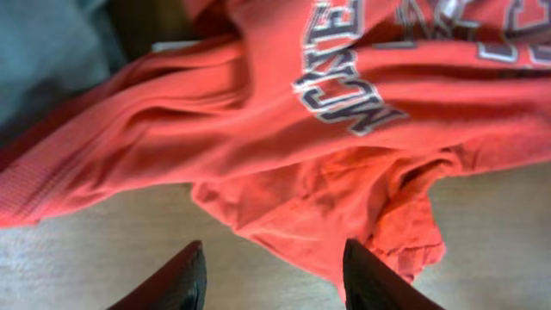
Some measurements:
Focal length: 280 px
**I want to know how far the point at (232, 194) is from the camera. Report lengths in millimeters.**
200 millimeters

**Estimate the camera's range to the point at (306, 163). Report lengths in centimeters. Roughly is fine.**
20 centimeters

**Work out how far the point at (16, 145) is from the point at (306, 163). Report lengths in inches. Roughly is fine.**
6 inches

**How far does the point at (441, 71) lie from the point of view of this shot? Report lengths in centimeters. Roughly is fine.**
19 centimeters

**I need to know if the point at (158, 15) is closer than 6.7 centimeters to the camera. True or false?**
false

